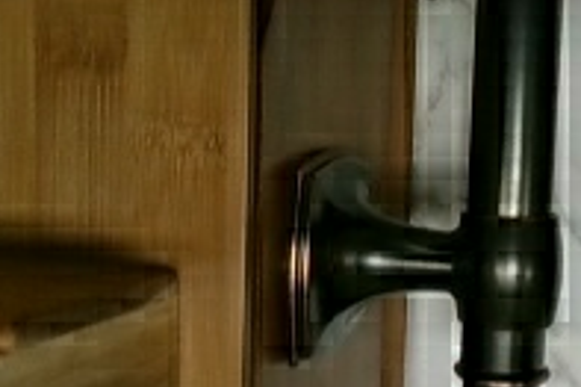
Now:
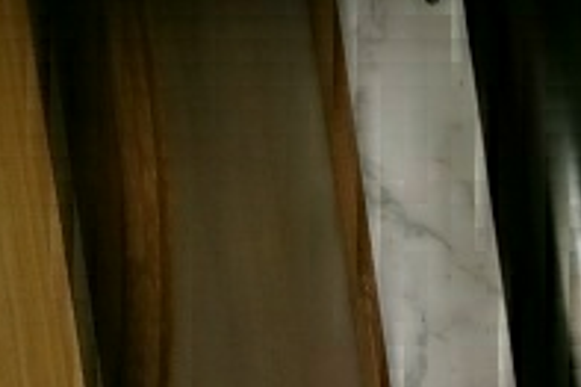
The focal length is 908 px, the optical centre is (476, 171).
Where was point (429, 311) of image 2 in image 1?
[448, 55]
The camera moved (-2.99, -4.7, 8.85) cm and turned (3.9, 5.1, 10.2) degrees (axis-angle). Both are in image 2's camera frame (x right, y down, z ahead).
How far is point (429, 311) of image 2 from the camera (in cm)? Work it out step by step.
Match in image 1: (448, 55)
Lens distortion: small
Corrected for the turn = (448, 55) rotated by (-3.9, -5.1, -10.2) degrees = (353, 130)
Shift in y = 130 - 311 = -181 px
Pixels from centre = 130 - 171 = -41 px
Depth = (focal length * move down - pixels from centre * move ahead) / shift = (908 * (-4.7) - (-41) * 8.85) / (-181) = (-4267.6 - (-362.85)) / (-181) = -3904.75 / (-181) = 21.6 cm
